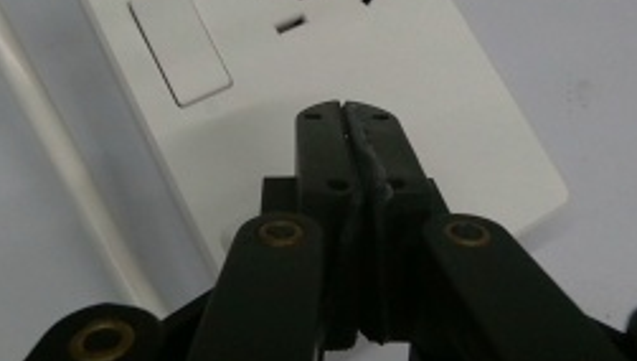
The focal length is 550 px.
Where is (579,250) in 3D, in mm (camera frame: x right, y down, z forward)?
(75, 20, 162)

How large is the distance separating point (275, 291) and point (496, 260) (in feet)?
0.092

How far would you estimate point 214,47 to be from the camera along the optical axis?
129 mm

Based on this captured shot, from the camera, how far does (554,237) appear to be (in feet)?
0.529

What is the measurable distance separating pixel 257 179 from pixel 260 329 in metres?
0.068

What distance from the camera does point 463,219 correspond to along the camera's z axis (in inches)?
3.07

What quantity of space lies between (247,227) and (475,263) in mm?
30

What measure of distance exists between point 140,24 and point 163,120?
2.4 cm

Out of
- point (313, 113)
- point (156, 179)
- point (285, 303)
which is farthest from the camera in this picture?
point (156, 179)

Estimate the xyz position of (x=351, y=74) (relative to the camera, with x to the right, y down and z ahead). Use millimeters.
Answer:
(8, -26, 134)

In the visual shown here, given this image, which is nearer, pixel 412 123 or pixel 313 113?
pixel 313 113

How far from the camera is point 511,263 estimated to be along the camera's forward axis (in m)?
0.070

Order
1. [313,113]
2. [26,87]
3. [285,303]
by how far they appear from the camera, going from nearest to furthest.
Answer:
1. [285,303]
2. [313,113]
3. [26,87]

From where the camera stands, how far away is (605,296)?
0.160 meters

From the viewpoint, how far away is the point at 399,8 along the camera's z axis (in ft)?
0.459

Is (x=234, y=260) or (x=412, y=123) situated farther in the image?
(x=412, y=123)

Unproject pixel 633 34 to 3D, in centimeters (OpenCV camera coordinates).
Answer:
(10.5, -4.9, 18.2)

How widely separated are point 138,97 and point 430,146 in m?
0.069

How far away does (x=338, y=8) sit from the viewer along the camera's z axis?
5.39 inches

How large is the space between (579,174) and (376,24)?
79mm

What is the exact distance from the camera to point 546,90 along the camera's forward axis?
171 mm

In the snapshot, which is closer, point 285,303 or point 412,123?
point 285,303

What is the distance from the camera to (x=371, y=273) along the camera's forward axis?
0.082m
